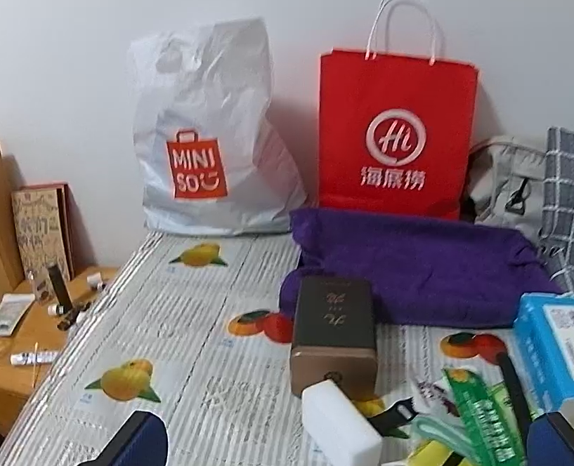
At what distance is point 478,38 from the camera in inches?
24.66

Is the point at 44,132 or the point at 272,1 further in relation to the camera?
the point at 44,132

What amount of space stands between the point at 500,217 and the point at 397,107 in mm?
244

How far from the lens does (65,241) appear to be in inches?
34.64

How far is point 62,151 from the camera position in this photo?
83.6 cm

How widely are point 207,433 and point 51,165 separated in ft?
2.452

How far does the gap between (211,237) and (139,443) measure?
58.9 centimetres

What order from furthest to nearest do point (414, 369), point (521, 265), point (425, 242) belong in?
point (425, 242), point (521, 265), point (414, 369)

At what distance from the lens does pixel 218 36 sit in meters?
0.496

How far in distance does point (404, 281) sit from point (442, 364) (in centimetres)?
14.7

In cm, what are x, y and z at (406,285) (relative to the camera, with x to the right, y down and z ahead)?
(15.4, 6.8, 54.3)

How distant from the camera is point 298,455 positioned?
0.340 m

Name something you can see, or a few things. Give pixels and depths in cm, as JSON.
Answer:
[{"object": "white Miniso bag", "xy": [208, 142], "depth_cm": 56.6}, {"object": "white sponge block", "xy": [342, 429], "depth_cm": 31.0}, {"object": "green packet", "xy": [488, 429], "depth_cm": 28.9}, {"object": "blue tissue pack", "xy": [569, 362], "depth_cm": 34.4}, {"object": "brown box", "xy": [336, 332], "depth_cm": 39.3}, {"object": "purple folded cloth", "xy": [419, 260], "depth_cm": 60.0}]

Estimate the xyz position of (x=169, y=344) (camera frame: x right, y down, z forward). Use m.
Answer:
(-0.137, 0.123, 0.472)

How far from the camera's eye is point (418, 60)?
1.866ft

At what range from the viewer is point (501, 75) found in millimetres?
648

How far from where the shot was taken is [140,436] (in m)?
0.091

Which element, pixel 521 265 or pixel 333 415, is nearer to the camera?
pixel 333 415
